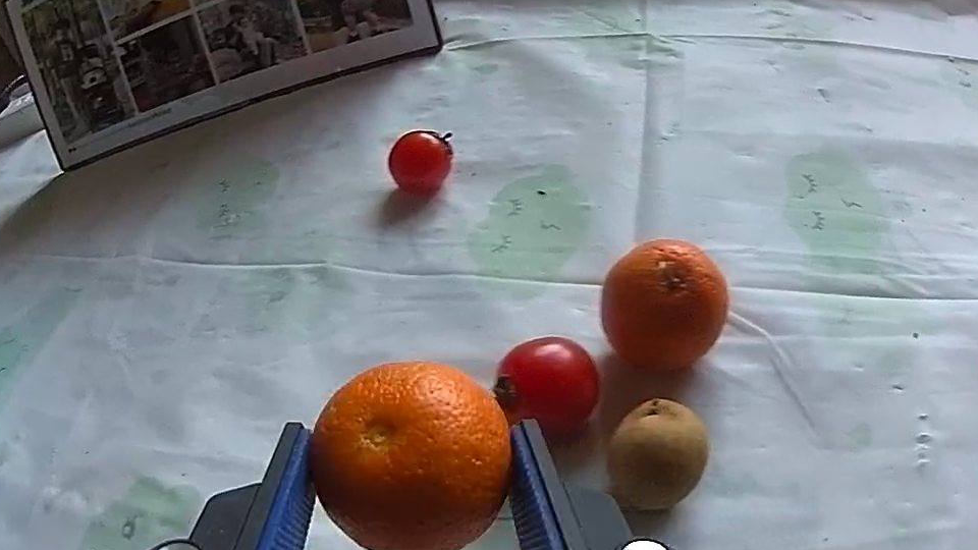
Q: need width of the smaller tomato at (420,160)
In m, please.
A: Approx. 0.027 m
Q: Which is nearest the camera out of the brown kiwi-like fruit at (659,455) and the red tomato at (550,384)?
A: The brown kiwi-like fruit
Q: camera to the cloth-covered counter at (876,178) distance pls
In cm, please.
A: Approx. 20.3 cm
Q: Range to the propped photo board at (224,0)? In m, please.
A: Approx. 0.362 m
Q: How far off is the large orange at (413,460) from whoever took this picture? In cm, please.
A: Approx. 10.4 cm
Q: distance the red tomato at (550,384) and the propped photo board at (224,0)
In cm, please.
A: Approx. 32.7 cm
